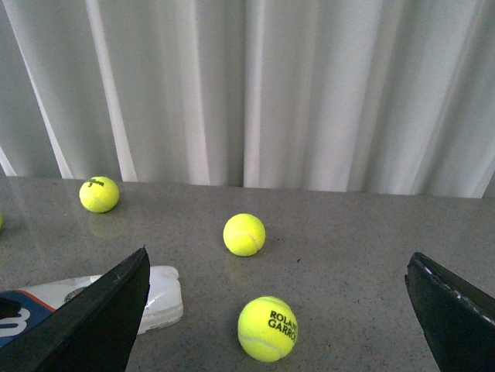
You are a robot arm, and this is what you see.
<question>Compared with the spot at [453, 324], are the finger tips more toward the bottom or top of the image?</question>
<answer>top</answer>
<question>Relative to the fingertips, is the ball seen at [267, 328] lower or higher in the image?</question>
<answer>lower</answer>
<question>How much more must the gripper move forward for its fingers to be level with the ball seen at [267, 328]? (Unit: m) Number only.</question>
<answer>0.13</answer>
